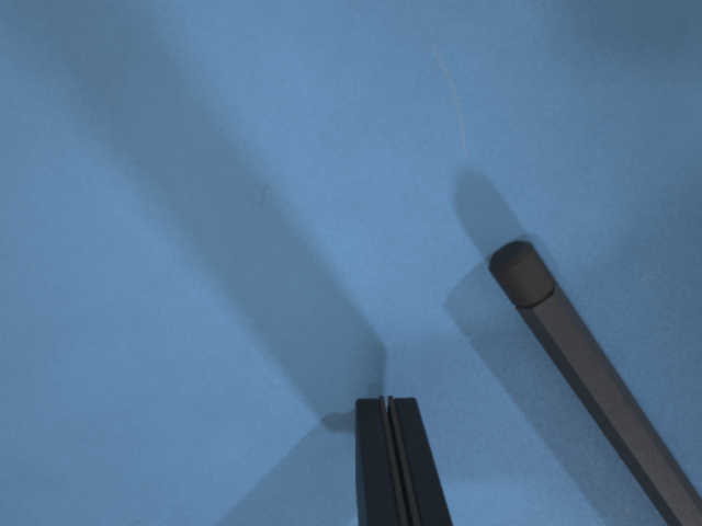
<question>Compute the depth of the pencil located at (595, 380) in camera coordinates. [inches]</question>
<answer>About 4.0 inches.</answer>
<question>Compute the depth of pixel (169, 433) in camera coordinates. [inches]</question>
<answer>About 4.3 inches.</answer>
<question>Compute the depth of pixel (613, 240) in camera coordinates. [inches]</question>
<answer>About 4.0 inches.</answer>
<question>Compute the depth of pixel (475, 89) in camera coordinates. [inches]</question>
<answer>About 3.7 inches.</answer>
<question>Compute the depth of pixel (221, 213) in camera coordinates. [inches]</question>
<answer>About 3.8 inches.</answer>
